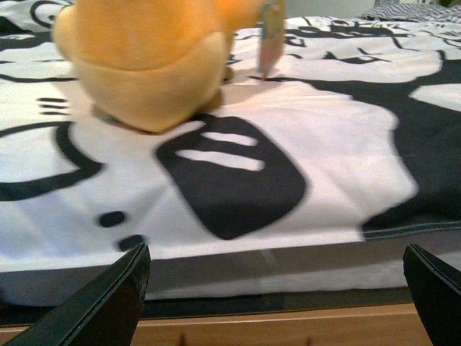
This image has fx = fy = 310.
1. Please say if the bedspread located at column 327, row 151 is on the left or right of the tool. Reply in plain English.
Right, no doubt.
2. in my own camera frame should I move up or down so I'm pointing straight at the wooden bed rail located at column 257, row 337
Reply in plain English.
Head down to aim at the wooden bed rail located at column 257, row 337.
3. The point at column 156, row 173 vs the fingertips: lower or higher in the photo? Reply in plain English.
In the photo, the point at column 156, row 173 appears higher than the fingertips.
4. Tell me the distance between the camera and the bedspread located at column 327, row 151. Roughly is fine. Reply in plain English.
About 186 mm.
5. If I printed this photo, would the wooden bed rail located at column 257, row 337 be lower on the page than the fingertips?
Yes.
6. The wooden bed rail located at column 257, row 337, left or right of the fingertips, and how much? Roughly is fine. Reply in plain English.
Looks like 3 mm left.
